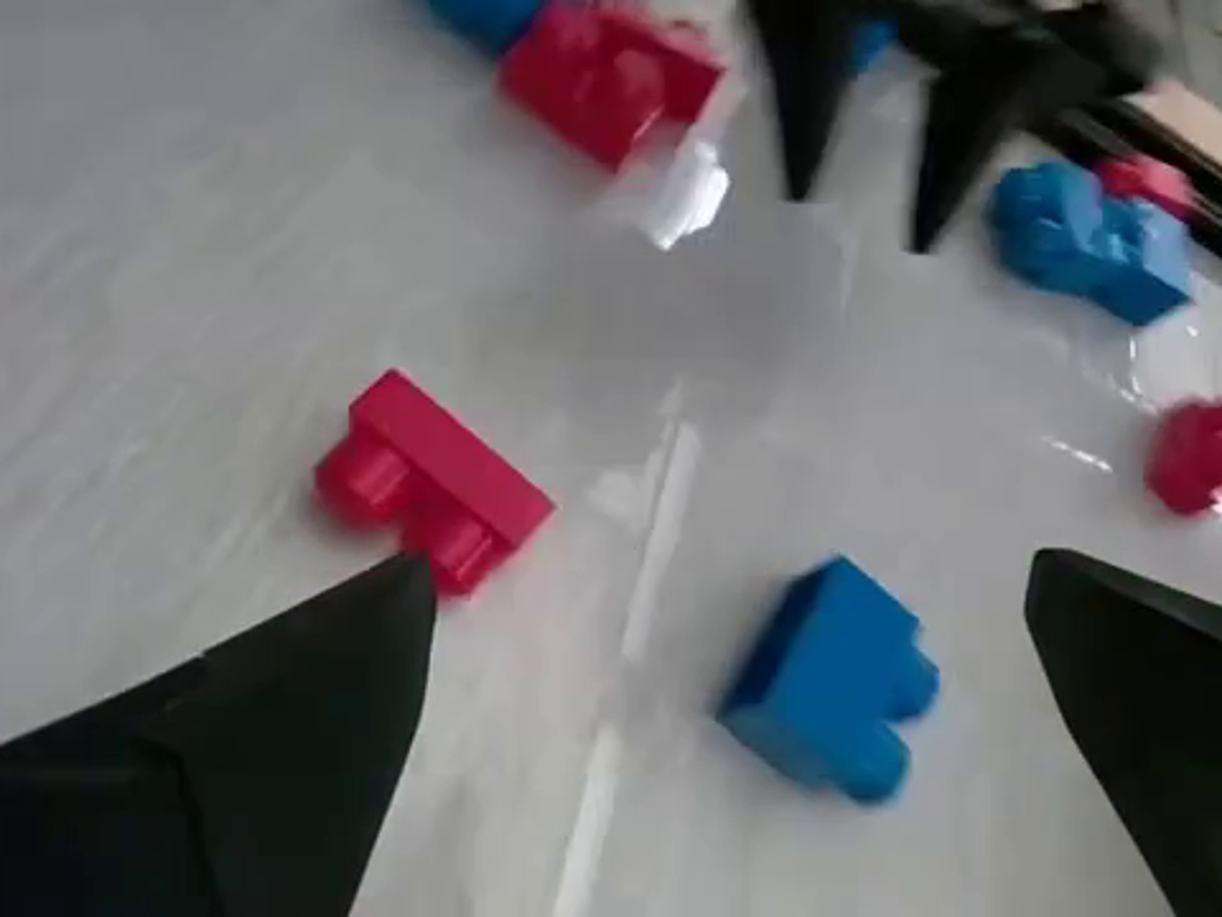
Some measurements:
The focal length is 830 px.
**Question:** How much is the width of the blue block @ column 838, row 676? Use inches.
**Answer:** About 2.3 inches.

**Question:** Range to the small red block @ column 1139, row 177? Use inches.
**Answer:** About 18.8 inches.

